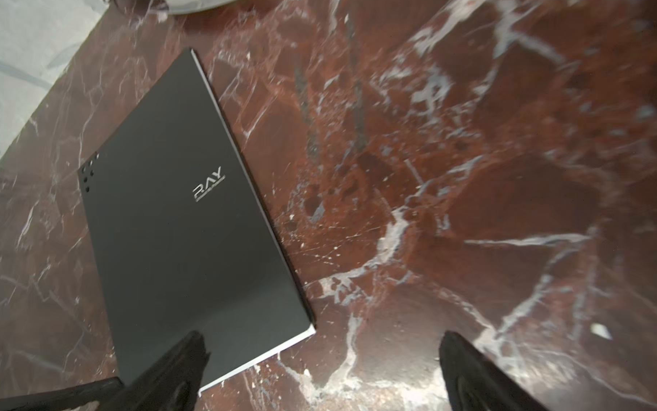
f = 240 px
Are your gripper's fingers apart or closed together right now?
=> Apart
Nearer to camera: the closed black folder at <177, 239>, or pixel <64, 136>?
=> the closed black folder at <177, 239>
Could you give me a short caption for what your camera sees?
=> Dark RAY-branded item on reddish-brown marble
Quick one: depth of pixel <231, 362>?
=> ~0.226 metres
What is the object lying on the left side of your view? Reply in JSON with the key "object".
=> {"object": "flat, dark grey rectangular item, like a folder or notebook"}
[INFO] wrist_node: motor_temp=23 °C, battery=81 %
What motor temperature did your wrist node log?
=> The wrist node logged a motor temperature of 23 °C.
